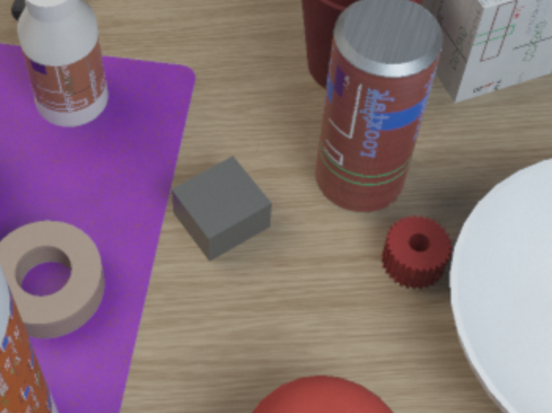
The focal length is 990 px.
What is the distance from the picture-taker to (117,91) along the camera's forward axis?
0.63 meters

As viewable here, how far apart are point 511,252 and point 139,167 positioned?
0.727ft

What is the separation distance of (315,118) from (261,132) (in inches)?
1.40

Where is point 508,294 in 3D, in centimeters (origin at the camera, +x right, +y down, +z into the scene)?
(12.5, 4.7, 55.9)

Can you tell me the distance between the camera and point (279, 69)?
64.9 centimetres

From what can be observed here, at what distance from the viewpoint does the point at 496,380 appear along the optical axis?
1.702ft

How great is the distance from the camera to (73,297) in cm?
53.4

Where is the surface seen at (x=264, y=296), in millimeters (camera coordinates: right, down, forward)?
(-7, 50, 562)

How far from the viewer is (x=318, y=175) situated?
590 mm

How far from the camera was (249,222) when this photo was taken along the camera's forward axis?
0.56 metres

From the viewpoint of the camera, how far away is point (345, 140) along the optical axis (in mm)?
536

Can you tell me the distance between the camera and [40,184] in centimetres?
59.4

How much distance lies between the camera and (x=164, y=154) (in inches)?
23.99

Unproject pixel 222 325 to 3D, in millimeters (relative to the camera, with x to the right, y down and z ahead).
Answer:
(-30, 66, 551)

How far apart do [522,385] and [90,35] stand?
0.999 feet
